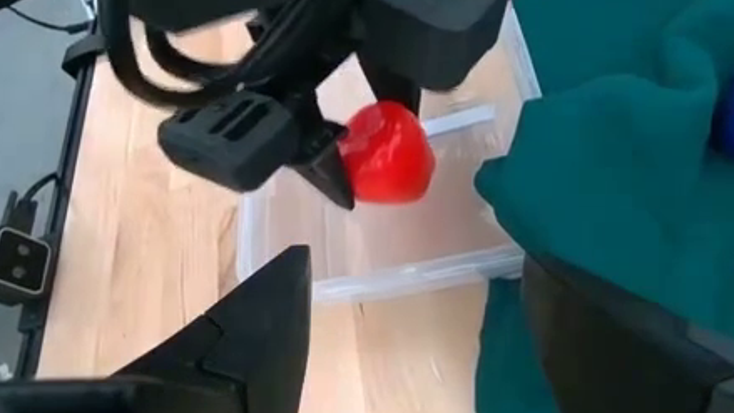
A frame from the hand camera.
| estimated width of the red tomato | 47 mm. |
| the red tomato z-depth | 286 mm. |
